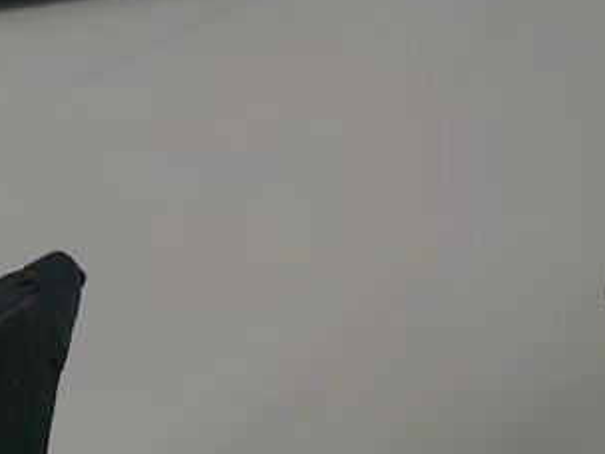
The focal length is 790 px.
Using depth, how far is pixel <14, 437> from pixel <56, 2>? 32.4 centimetres.
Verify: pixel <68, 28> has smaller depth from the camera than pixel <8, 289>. No.
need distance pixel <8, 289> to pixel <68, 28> 29.1 centimetres.
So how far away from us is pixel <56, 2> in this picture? 36.5 centimetres.
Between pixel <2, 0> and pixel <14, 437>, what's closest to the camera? Pixel <14, 437>.
